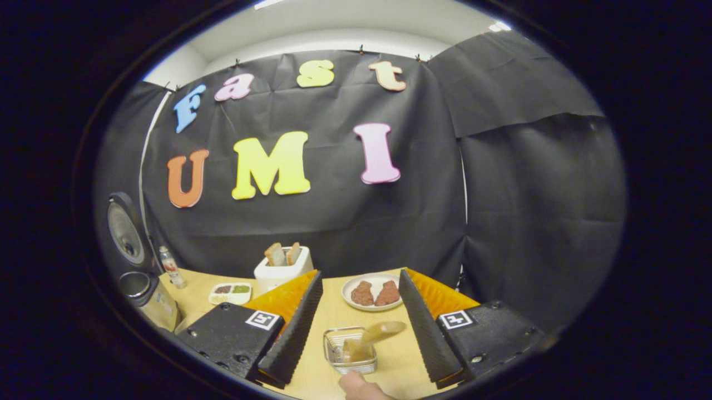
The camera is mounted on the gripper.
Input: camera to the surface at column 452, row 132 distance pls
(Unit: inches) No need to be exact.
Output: 31
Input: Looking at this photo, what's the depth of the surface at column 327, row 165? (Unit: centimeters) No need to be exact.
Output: 73
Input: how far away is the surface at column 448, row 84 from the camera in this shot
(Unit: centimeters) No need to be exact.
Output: 73
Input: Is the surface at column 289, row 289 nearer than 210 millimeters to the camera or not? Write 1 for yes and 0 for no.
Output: 1
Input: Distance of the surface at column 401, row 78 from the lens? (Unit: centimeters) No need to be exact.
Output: 77
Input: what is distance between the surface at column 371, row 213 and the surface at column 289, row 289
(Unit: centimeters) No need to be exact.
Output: 65
